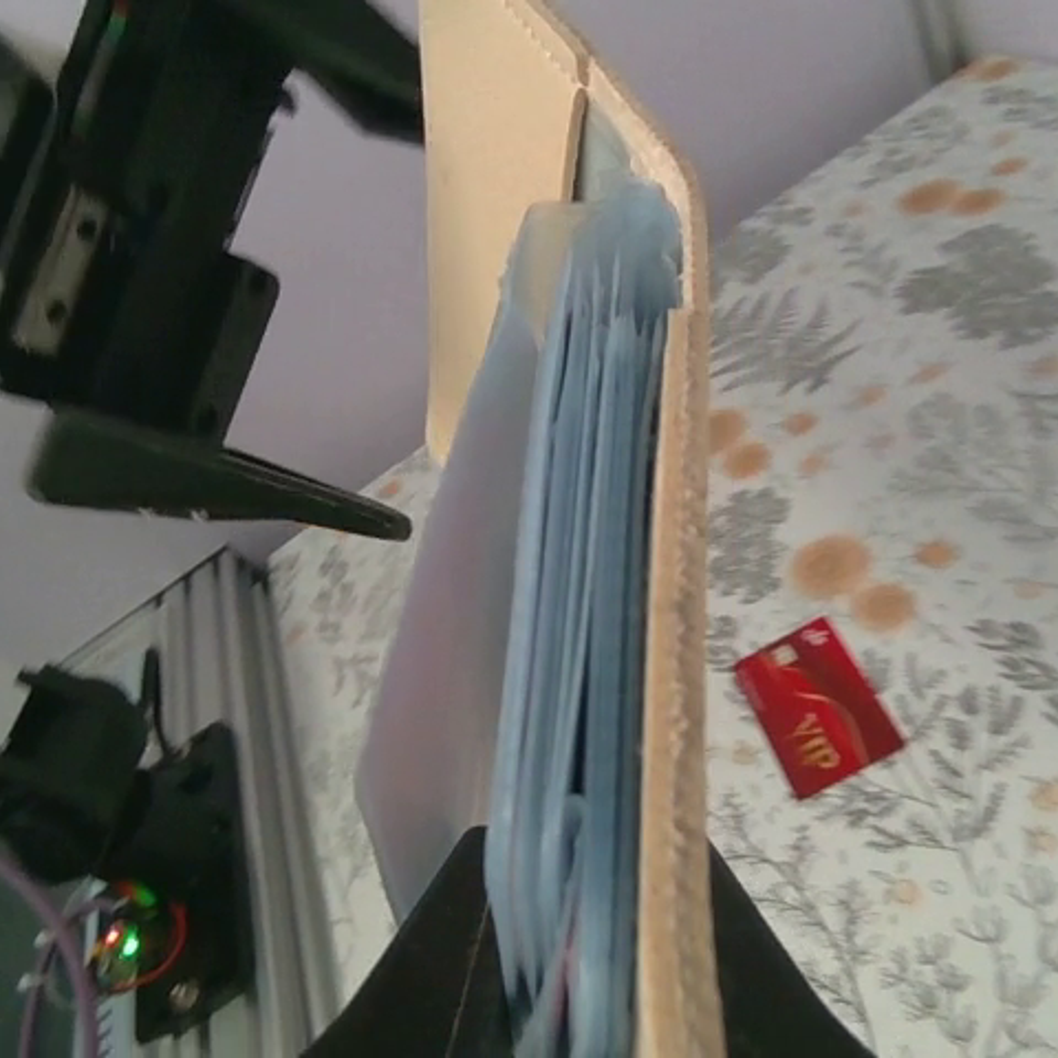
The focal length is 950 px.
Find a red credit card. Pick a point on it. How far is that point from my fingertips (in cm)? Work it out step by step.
Where the fingertips would meet: at (596, 874), depth ≈ 9.5 cm
Red credit card: at (816, 704), depth ≈ 43.8 cm
Ahead = object depth − fingertip depth = 43.8 − 9.5 = 34.3 cm
Right of the fingertips ≈ 10.9 cm
Down from the fingertips ≈ 4.3 cm
Straight-line distance = √(ahead² + right² + down²) = √(34.3² + 10.9² + 4.3²) = 36.2 cm
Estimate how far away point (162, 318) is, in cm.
23.1
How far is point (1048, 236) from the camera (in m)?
0.572
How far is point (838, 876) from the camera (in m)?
0.381
